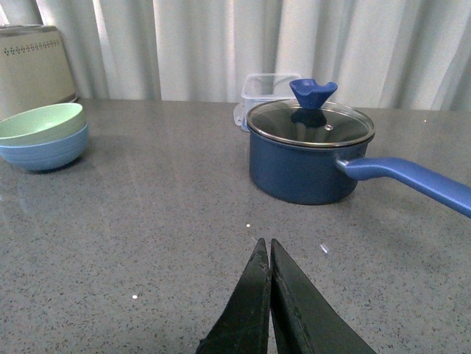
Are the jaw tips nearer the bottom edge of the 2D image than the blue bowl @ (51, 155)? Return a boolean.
True
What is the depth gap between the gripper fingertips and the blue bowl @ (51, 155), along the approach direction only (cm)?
Roughly 30.8 centimetres
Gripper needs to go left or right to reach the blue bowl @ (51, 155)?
Left
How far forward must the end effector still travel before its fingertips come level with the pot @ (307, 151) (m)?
Roughly 0.236 metres
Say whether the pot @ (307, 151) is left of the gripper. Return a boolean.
False
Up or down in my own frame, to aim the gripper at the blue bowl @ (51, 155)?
Down
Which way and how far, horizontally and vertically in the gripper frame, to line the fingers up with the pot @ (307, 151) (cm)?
Right by 7.5 centimetres, then down by 7.1 centimetres
